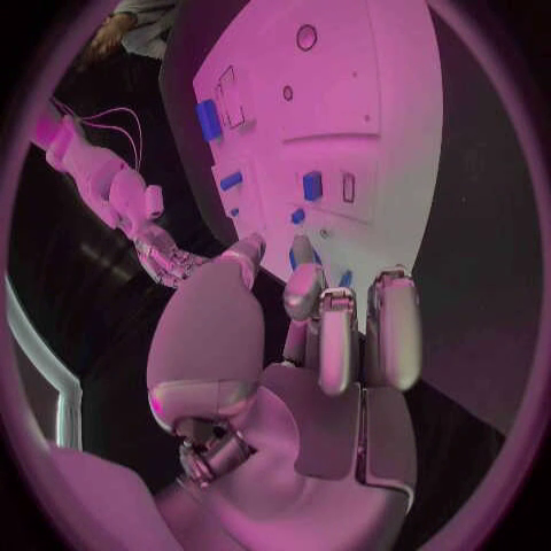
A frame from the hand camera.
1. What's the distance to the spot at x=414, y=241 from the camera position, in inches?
4.4 in
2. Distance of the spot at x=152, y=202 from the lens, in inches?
8.7 in
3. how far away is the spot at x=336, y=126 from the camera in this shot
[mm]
106 mm
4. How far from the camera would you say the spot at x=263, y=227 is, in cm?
27.5 cm
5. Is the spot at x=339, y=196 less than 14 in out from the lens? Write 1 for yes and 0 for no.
1
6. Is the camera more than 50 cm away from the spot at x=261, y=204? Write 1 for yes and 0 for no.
0
